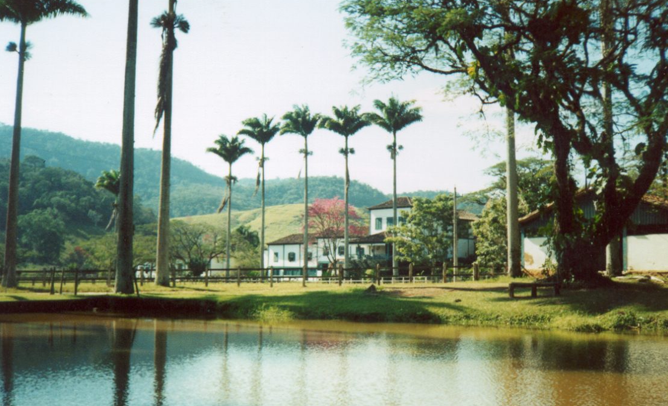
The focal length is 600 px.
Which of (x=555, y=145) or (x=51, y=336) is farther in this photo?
(x=555, y=145)

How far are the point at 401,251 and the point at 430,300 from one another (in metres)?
28.3

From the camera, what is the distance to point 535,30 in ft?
63.4

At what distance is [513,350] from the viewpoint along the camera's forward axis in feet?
43.6

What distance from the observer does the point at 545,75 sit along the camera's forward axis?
62.5 feet

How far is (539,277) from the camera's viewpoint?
107 feet

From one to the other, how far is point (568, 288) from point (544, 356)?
31.7 ft

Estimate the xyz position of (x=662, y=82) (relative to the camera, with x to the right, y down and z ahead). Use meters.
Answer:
(9.29, -3.41, 16.92)

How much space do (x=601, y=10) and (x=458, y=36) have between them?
442 centimetres

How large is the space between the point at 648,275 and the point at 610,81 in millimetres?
10146

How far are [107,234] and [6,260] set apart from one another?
100 ft

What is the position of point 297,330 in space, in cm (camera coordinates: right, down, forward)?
(-108, 376, 1766)

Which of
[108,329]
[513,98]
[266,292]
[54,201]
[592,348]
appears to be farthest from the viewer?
[54,201]

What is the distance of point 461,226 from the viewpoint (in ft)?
195

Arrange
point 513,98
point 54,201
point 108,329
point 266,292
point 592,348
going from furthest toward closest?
point 54,201
point 266,292
point 513,98
point 108,329
point 592,348

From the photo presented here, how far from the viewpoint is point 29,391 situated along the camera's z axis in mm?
8611

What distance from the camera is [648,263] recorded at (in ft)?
97.4

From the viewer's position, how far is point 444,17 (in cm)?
1864

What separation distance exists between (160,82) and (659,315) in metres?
25.0

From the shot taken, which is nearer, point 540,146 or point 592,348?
point 592,348

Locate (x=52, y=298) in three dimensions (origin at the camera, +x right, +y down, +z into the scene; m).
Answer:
(-10.74, 3.67, 22.88)

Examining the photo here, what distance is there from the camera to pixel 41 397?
8.25 meters

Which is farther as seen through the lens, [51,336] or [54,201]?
[54,201]
